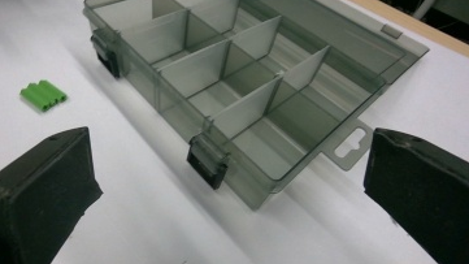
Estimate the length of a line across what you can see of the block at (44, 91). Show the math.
Actual span ≈ 1.9 cm
Edges: (35, 105), (51, 84)
Span in the image = √((51 − 35)² + (105 − 84)²) = 26 px
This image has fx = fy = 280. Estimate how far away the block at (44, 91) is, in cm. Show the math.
Distance from the camera = focal length × actual span / span in the image = 280 × 1.9 / 26 = 20.5 cm
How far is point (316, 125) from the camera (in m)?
0.18
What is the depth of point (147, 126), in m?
0.20
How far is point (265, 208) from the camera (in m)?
0.17
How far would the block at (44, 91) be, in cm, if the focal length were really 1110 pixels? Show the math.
Distance from the camera = focal length × actual span / span in the image = 1110 × 1.9 / 26 = 81.1 cm
